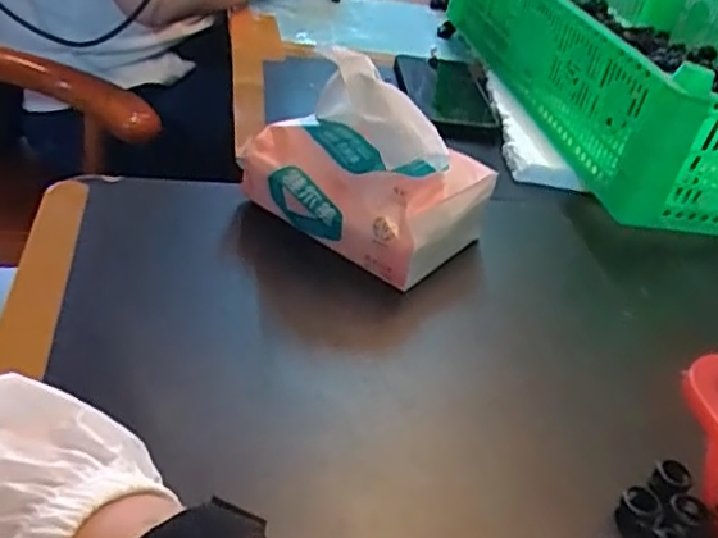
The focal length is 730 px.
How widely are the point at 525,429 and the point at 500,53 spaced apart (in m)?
0.48

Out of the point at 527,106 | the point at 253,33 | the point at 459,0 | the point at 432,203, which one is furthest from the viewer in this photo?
the point at 459,0

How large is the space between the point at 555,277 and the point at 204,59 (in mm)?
627

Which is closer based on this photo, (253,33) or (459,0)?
(253,33)

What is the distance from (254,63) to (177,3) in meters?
0.10

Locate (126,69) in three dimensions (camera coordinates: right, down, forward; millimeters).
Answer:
(-282, -242, 889)

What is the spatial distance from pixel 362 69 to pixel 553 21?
0.940 ft

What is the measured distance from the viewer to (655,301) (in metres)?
0.49

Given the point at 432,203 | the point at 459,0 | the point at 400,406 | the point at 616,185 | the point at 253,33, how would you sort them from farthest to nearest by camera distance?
the point at 459,0, the point at 253,33, the point at 616,185, the point at 432,203, the point at 400,406

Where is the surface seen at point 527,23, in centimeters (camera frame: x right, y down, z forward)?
(15.7, -22.9, 68.5)

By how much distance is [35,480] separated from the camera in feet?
0.70

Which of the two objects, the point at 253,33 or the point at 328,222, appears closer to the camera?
the point at 328,222

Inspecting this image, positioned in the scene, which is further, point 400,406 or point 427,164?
point 427,164

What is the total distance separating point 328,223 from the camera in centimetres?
44.0

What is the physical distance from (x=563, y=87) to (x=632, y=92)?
0.10 metres

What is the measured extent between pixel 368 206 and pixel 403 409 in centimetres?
12.6

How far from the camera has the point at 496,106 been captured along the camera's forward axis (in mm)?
658

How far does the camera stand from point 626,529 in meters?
0.32

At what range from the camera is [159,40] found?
89.4cm

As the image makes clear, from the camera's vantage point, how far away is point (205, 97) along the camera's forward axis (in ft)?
3.23

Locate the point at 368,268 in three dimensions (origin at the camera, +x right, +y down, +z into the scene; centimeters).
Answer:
(0.6, 0.0, 44.4)

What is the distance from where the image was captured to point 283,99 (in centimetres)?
68.9

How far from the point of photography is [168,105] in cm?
96.1
